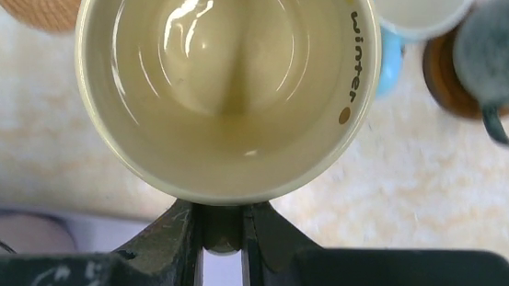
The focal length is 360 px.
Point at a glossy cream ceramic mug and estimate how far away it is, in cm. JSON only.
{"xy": [228, 38], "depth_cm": 13.3}
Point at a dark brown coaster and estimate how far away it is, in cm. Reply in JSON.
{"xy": [445, 86], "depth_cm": 32.4}
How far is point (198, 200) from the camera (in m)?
0.10
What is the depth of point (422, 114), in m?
0.33
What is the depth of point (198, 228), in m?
0.09
